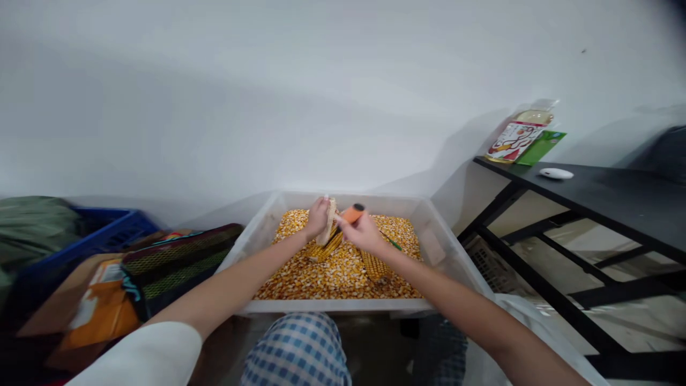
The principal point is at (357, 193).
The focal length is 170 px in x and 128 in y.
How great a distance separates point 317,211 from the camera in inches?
15.71

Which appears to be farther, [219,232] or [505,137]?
[219,232]

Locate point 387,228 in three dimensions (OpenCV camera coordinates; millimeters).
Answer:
(102, 161, 583)

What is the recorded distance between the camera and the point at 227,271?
246 mm

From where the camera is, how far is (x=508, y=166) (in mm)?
442

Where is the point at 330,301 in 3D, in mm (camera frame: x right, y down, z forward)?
(-45, 235, 277)

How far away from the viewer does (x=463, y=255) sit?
37.9 cm

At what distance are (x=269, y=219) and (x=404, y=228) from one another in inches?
17.22

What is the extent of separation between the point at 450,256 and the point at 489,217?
23.0cm

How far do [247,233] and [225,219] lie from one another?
13.77 inches

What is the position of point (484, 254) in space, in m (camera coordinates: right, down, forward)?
(0.625, 0.405, 0.838)

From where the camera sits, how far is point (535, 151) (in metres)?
0.427

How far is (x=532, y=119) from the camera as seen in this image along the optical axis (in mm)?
384

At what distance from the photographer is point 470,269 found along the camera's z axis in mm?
354

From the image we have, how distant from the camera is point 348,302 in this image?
28.0 centimetres

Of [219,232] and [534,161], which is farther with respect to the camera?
[219,232]

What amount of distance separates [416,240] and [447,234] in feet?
0.535

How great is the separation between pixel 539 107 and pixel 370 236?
0.518 m

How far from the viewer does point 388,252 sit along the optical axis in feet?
0.975

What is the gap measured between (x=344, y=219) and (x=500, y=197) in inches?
16.82
